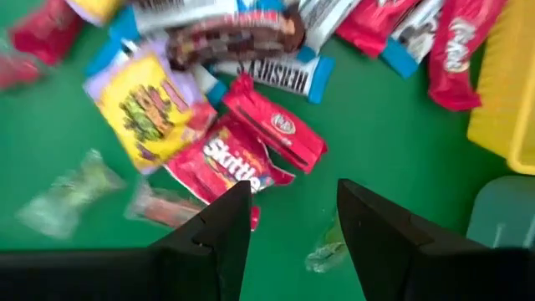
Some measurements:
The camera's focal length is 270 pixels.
**Question:** Does the yellow basket near <502, 120> appear somewhere other than left of the photo's centre?
**Answer:** yes

**Question:** Would the test x < width / 2 evaluate to true for the yellow basket near <502, 120>?
**Answer:** no

